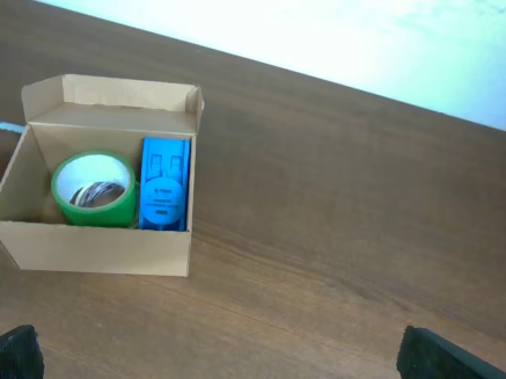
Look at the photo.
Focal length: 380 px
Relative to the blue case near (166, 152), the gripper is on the right.
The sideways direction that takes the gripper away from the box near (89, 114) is right.
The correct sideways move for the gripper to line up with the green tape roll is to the left.
